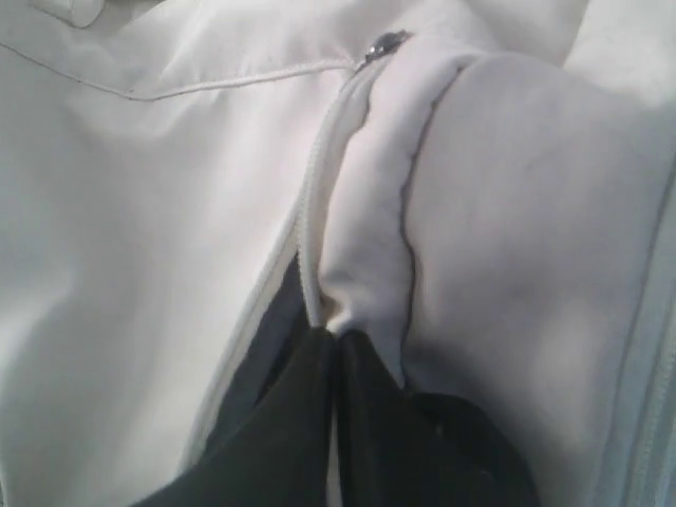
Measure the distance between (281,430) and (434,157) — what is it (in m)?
0.071

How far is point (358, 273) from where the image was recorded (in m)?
0.116

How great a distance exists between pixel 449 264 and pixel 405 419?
4.5cm

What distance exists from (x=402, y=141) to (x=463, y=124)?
0.014 metres

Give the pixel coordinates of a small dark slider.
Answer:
(387, 45)

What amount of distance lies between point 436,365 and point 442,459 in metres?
0.053

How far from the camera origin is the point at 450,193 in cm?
11.9

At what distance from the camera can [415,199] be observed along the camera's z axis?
0.120 meters

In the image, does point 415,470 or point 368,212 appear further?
point 368,212

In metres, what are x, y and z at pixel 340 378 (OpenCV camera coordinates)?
(0.001, 0.028, 0.099)

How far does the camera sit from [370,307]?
0.114 m

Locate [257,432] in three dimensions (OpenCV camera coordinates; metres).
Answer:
(-0.011, 0.029, 0.075)

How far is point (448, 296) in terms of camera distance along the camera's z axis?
118mm

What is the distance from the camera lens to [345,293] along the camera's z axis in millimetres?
113

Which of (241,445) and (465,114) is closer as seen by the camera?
(241,445)

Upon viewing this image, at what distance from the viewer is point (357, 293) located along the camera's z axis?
0.374ft

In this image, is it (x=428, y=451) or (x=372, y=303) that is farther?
(x=372, y=303)

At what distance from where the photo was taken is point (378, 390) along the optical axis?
89 mm
